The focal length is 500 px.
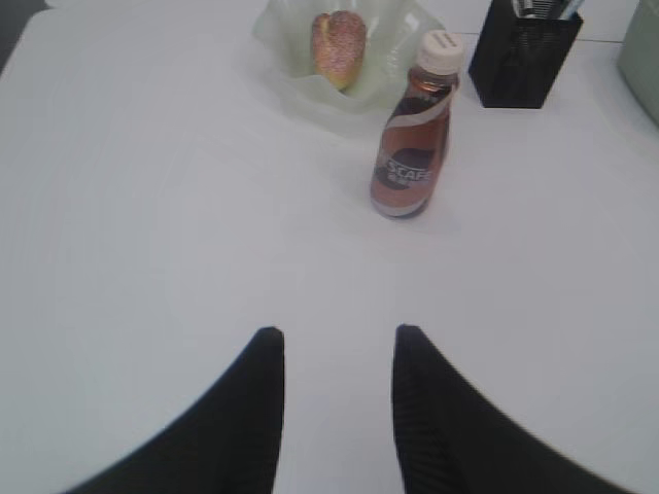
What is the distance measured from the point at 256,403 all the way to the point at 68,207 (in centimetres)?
41.2

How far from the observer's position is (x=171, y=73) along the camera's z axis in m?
0.57

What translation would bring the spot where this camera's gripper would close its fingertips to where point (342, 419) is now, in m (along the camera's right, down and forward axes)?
(0.006, 0.098, 0.227)

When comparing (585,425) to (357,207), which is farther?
(357,207)

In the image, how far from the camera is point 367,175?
1.638 feet

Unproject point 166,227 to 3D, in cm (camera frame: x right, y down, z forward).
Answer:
(-13.9, -0.2, 43.2)

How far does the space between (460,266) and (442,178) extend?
107 millimetres

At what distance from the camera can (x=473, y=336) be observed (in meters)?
0.40

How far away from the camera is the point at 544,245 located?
1.528ft

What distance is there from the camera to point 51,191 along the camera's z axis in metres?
0.44

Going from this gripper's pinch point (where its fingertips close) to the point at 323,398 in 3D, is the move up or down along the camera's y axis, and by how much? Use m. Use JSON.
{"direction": "down", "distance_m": 0.086}

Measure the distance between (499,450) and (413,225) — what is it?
398 mm

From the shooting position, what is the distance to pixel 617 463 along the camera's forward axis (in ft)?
1.14

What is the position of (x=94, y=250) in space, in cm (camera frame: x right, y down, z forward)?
(-19.0, 1.6, 41.2)

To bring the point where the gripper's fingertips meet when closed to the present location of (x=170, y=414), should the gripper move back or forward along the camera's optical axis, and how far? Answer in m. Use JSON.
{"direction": "forward", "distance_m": 0.217}

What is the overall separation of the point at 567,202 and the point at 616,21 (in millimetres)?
427

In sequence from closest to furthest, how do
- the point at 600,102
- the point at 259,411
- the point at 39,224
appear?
the point at 259,411 < the point at 39,224 < the point at 600,102

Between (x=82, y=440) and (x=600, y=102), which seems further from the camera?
(x=600, y=102)

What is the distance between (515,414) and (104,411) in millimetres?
281

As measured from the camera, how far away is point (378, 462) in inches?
13.09

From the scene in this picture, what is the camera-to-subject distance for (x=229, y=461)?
0.07 metres

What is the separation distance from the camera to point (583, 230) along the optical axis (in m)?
0.48

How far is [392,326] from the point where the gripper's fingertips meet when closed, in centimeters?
28.2

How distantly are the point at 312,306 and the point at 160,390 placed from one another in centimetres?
12.5

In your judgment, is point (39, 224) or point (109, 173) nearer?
point (39, 224)

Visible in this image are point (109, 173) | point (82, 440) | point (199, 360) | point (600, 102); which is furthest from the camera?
point (600, 102)

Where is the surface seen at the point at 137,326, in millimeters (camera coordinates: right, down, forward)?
(-141, 71, 374)
